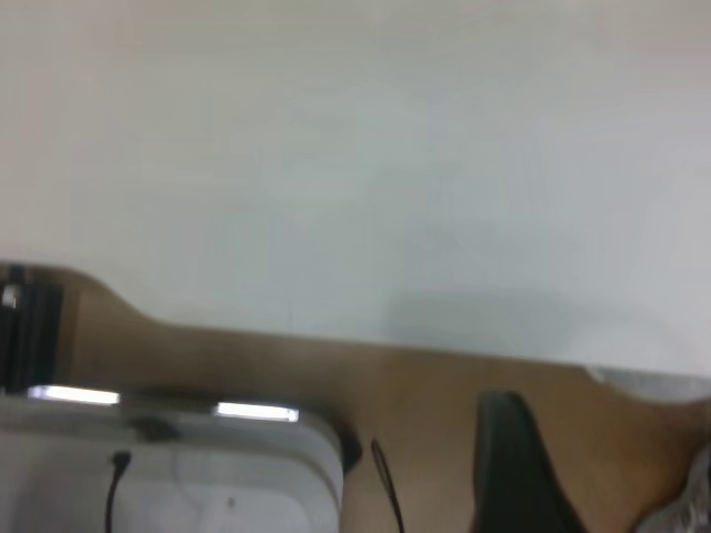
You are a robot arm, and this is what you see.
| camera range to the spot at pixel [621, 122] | 37.7 cm |
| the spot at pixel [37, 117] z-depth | 37.8 cm |
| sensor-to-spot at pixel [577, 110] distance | 37.8 cm |
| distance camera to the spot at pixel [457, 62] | 37.8 cm |
